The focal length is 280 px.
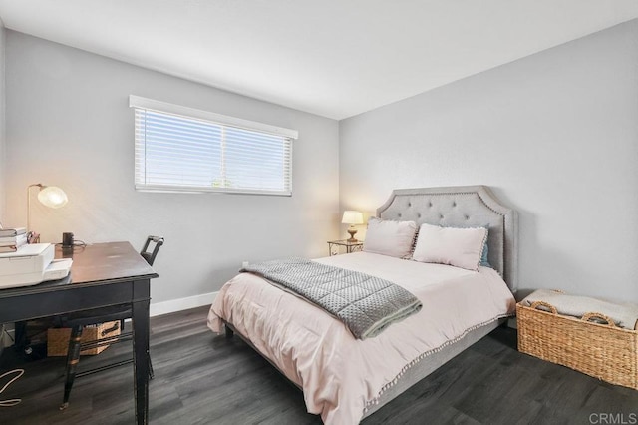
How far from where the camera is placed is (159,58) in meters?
2.59

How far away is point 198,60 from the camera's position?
2.62 meters

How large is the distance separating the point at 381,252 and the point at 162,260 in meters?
2.34

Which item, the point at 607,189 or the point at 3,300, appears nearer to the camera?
the point at 3,300

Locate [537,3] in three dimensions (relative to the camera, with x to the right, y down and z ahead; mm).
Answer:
(1460, -1394, 1857)

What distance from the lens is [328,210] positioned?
4328mm

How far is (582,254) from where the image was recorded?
2.26 meters

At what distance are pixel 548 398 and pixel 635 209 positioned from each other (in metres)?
1.52

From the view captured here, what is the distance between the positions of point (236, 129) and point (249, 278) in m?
2.01

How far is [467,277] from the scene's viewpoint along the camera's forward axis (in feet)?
7.23

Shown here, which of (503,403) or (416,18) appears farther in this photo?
(416,18)

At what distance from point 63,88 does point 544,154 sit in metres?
4.24

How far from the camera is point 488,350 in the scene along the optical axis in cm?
223

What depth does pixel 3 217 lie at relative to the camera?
7.14ft

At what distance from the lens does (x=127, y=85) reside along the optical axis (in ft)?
8.80

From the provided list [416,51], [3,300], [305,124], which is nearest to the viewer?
[3,300]

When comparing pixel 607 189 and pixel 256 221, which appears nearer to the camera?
pixel 607 189

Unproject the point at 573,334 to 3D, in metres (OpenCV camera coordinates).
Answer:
(1.78, 0.85, 1.94)

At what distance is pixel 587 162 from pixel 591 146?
0.13 metres

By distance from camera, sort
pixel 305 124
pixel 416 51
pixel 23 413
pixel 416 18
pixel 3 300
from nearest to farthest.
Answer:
pixel 3 300
pixel 23 413
pixel 416 18
pixel 416 51
pixel 305 124

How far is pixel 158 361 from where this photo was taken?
206cm

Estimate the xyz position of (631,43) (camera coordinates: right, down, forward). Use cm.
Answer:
(230, -125, 205)

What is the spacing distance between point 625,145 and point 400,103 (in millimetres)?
2164
